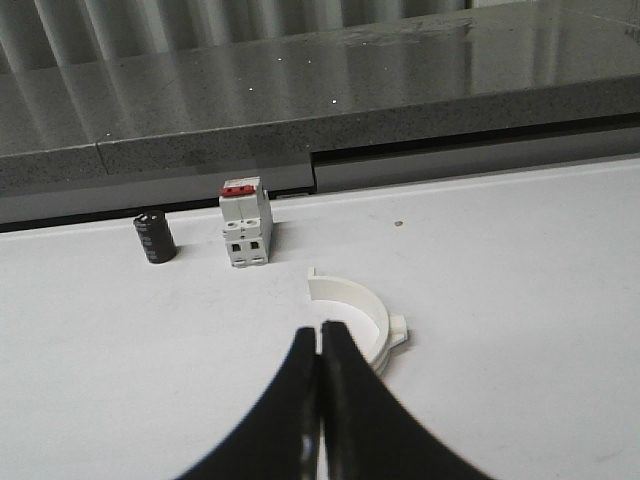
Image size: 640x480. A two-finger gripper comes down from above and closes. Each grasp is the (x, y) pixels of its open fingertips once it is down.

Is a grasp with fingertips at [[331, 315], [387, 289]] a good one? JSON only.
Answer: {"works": true}

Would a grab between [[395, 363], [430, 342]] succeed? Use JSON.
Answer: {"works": false, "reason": "finger_hits_object"}

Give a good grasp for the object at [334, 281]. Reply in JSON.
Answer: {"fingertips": [[349, 314], [383, 298]]}

